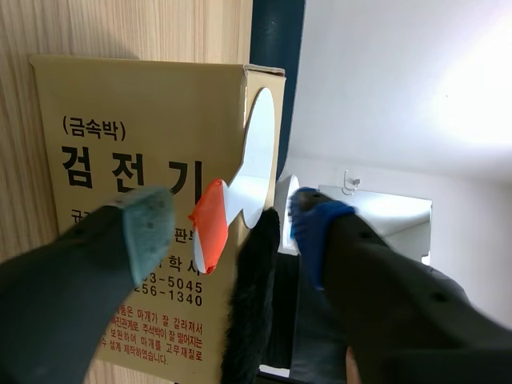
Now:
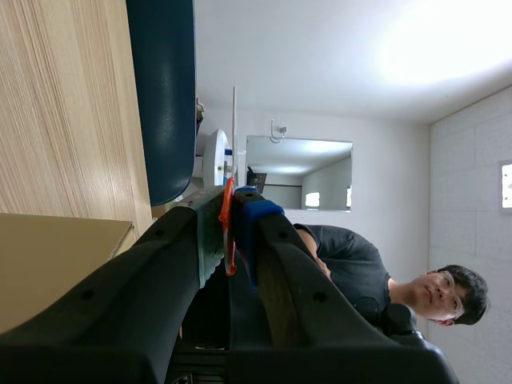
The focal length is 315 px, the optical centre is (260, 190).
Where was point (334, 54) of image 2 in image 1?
[417, 103]
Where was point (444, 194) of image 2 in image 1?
out of view
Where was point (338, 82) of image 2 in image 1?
[419, 133]
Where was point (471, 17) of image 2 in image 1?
out of view
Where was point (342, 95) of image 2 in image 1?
[422, 149]
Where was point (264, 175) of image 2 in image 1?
hidden
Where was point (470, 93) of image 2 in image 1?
out of view
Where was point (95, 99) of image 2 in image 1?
[223, 49]
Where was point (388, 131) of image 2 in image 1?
[473, 192]
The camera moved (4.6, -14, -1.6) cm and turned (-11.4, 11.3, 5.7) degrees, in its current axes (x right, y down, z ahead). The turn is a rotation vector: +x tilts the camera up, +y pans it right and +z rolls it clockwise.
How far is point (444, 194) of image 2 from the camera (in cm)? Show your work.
In image 1: out of view, so can't triangulate
Estimated depth ≈ 254.9 cm
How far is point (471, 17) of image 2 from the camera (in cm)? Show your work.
In image 1: out of view, so can't triangulate
Estimated depth ≈ 139.5 cm
